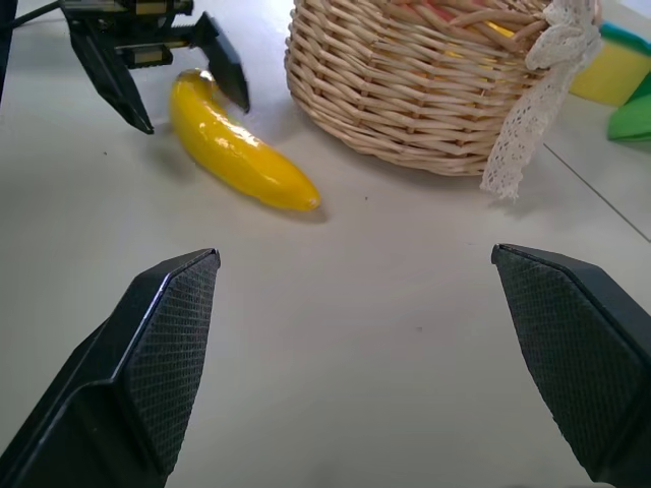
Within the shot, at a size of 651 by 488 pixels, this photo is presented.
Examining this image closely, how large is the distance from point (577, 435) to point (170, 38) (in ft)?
0.959

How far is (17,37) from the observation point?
325 millimetres

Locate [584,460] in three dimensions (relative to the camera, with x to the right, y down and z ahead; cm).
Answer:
(4.5, 3.7, 6.7)

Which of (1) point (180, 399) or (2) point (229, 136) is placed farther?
(2) point (229, 136)

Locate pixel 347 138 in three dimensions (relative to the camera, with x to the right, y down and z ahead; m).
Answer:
(0.018, -0.068, 0.264)

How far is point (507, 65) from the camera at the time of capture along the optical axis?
0.212 m

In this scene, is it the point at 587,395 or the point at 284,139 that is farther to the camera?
the point at 284,139

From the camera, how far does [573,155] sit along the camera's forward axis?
0.336m

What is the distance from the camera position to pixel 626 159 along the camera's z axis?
13.49 inches

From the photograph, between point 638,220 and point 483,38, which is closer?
point 483,38

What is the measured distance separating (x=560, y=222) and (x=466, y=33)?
14.9cm

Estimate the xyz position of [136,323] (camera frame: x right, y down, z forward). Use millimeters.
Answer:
(-29, 13, 63)

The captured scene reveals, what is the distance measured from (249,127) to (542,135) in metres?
0.192

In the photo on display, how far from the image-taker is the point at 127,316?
65 mm

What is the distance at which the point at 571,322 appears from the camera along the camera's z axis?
0.070 m

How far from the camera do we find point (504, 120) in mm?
239

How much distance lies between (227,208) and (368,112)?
0.346ft

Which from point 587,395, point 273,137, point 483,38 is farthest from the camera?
point 273,137

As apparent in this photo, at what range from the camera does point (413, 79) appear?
0.730 ft

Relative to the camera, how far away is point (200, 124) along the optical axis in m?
0.243

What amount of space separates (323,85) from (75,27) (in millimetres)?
142

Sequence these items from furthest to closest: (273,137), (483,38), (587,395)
(273,137) > (483,38) > (587,395)
